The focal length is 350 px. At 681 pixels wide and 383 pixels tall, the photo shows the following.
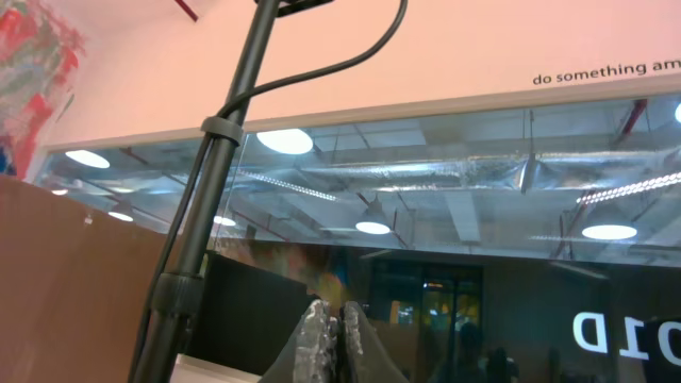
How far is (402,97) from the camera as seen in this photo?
4.131ft

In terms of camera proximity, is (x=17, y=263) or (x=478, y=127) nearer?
(x=17, y=263)

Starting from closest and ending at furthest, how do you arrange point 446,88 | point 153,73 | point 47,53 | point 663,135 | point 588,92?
point 588,92
point 446,88
point 663,135
point 153,73
point 47,53

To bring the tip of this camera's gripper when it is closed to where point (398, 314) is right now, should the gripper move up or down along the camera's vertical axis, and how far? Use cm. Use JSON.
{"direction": "down", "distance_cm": 32.6}

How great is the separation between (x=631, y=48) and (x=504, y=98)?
35.5 centimetres

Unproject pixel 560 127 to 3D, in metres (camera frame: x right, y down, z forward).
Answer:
(0.987, -0.281, 1.520)

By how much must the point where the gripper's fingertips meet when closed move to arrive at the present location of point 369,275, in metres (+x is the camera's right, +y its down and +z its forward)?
(0.101, 0.230, 0.988)

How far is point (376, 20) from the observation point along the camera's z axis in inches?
55.12

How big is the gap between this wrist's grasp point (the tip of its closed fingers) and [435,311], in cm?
96.4

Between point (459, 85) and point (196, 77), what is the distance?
4.342 feet

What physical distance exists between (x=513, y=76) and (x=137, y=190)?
2.516 meters

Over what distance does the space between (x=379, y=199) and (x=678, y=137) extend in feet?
5.659

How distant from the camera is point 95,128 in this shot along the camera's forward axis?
6.511 ft

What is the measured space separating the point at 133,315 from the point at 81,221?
0.339 m

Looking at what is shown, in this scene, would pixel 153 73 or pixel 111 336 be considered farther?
pixel 153 73

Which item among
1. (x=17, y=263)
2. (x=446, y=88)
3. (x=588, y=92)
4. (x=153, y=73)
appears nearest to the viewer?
(x=17, y=263)

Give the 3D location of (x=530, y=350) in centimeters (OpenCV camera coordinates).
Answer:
(47.6, 39.5, 84.5)

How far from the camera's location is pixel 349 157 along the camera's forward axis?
236.0 centimetres

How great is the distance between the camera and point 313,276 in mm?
1156

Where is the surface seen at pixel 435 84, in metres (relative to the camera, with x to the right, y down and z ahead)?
(0.348, -0.375, 1.221)

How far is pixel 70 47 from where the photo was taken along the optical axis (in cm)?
226.7

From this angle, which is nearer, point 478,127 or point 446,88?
point 446,88

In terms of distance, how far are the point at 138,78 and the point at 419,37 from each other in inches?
64.66

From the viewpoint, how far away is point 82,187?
2350mm

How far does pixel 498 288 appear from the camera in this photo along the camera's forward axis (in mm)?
925

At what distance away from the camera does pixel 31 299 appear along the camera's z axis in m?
0.842

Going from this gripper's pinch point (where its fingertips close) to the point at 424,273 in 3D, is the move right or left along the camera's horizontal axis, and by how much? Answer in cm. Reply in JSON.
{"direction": "right", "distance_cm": 25.5}
